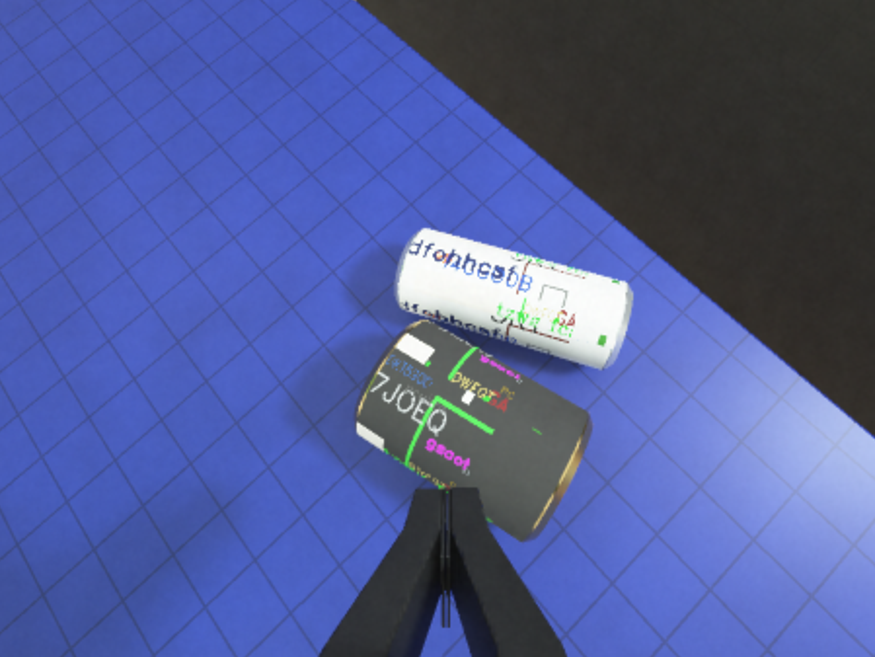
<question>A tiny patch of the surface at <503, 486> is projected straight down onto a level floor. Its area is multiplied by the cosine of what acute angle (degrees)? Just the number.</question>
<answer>28</answer>
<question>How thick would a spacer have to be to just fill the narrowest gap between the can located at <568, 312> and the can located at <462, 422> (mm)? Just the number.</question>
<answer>5</answer>
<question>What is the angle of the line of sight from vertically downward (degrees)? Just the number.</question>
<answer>15</answer>
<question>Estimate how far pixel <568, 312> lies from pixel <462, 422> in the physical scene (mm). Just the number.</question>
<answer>84</answer>
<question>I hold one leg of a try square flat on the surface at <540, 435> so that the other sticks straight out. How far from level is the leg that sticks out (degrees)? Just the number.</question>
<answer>71</answer>
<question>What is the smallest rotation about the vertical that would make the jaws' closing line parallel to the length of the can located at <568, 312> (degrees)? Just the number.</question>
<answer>19</answer>
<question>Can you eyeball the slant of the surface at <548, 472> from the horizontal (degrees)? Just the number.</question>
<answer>1</answer>
